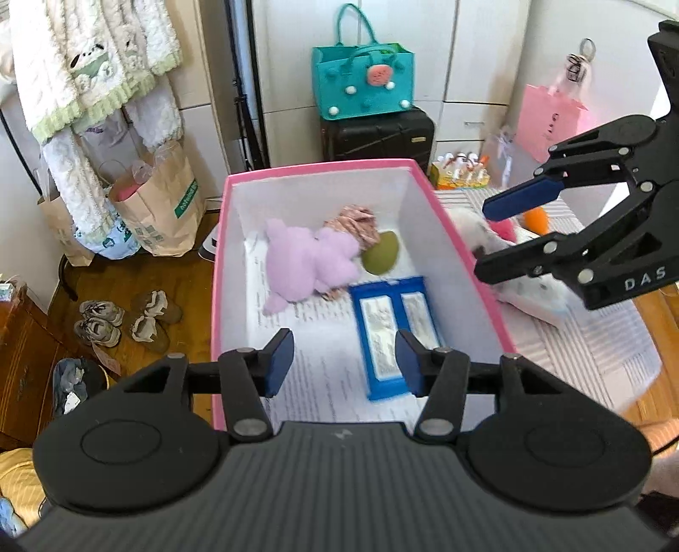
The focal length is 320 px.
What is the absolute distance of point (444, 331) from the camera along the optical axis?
0.938 ft

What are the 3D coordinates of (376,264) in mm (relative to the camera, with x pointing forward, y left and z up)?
(339, -38, -2)

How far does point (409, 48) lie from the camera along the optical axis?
851mm

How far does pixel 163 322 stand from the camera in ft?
3.245

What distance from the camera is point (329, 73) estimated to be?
720 mm

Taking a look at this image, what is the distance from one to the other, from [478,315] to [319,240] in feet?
0.518

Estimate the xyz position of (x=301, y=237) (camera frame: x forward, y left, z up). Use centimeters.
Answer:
(30.5, 3.8, 2.4)

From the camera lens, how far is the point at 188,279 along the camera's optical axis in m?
1.106

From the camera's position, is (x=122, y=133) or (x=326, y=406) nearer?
(x=326, y=406)

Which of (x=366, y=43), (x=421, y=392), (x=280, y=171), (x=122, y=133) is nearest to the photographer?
(x=421, y=392)

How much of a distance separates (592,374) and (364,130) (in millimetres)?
801

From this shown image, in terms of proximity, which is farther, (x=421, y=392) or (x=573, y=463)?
(x=421, y=392)

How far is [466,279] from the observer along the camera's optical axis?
24.0 cm

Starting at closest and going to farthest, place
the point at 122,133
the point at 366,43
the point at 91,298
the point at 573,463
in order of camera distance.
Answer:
1. the point at 573,463
2. the point at 366,43
3. the point at 122,133
4. the point at 91,298

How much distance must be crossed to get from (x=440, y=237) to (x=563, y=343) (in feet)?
0.672

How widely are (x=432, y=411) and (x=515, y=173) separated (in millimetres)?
1333

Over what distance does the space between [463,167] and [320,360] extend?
1.175m

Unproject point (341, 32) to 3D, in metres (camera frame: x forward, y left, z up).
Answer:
(0.777, -0.001, 0.694)

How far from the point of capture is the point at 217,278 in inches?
8.55

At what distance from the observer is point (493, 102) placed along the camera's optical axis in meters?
1.062

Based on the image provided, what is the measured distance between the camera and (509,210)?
0.576ft

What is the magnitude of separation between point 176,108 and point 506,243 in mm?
1076

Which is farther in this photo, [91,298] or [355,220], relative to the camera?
[91,298]
